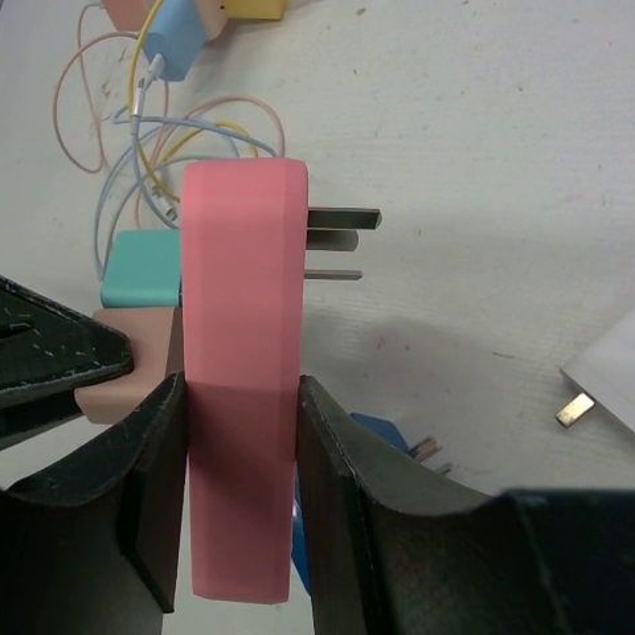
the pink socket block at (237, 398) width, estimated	2.9 cm
